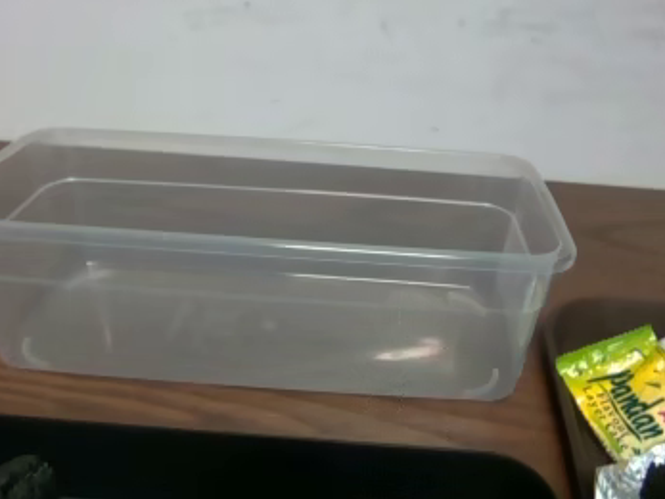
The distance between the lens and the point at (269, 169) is 40.5 cm.
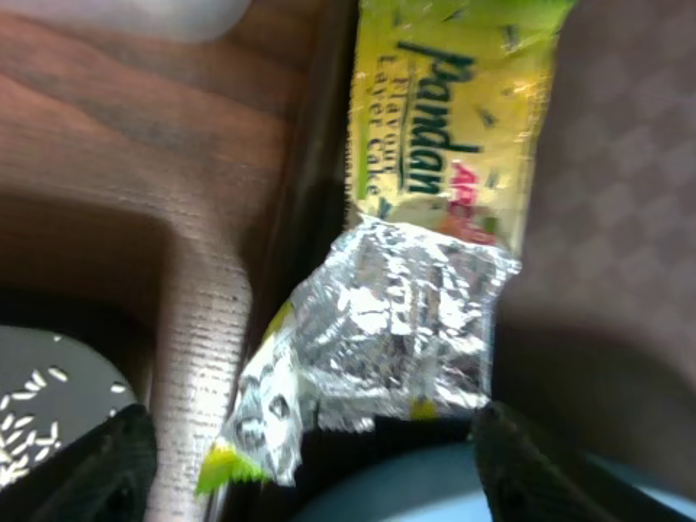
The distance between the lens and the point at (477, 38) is 11.4 cm.
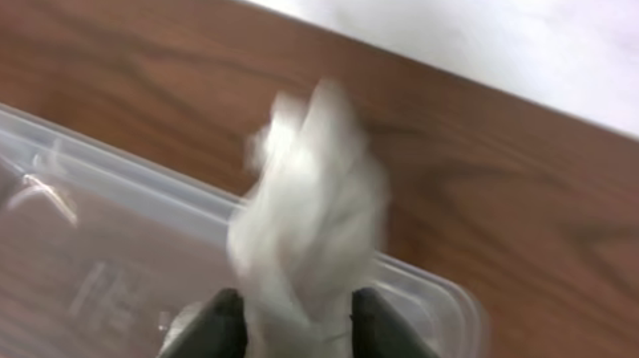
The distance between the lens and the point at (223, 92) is 34.8 cm.
